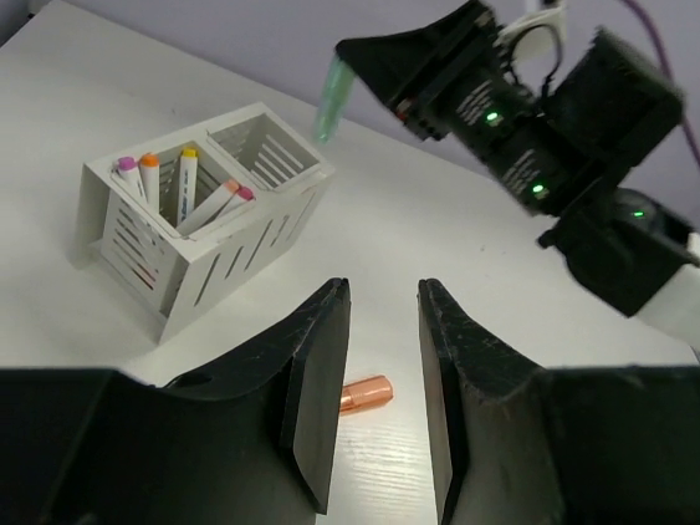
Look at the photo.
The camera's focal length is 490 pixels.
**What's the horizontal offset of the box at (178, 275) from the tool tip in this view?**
Something like 158 millimeters left.

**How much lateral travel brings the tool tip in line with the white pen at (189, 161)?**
Maybe 171 millimeters left.

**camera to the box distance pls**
Around 357 millimeters.

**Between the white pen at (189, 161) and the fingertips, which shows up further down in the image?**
The fingertips are further down in the image.

